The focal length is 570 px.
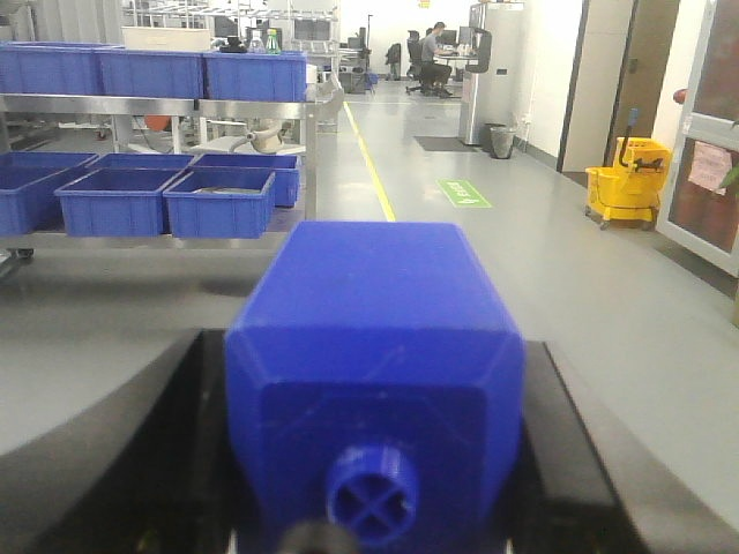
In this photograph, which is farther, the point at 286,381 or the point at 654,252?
the point at 654,252

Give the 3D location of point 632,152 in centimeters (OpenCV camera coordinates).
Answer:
(159.6, -57.3, 332.6)

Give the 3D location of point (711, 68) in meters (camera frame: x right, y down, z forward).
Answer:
(1.732, -0.894, 2.798)

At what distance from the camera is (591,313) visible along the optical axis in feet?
8.214

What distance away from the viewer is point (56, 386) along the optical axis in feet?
5.729

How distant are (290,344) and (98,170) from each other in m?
2.376

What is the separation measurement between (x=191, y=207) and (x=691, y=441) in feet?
5.874

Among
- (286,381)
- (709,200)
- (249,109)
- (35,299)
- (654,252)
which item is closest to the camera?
(286,381)

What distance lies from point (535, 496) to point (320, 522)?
3.0 cm

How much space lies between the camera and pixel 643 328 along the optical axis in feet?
7.899

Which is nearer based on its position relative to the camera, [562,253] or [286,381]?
[286,381]

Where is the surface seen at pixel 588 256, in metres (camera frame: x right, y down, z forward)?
(1.246, 0.027, 3.081)

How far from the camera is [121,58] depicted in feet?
6.092

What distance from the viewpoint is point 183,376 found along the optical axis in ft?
0.314

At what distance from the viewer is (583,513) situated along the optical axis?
0.070 metres

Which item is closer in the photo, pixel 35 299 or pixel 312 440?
pixel 312 440

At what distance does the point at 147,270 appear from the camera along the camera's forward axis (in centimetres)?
257.4

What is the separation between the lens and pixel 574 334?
2343 millimetres

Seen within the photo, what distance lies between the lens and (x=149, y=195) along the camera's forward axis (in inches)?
75.51

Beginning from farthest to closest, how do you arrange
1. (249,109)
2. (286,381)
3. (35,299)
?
(35,299) > (249,109) > (286,381)

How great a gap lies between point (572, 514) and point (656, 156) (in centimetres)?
371.5

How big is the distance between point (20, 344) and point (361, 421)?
223.5cm

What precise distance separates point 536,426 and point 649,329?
2.633 m
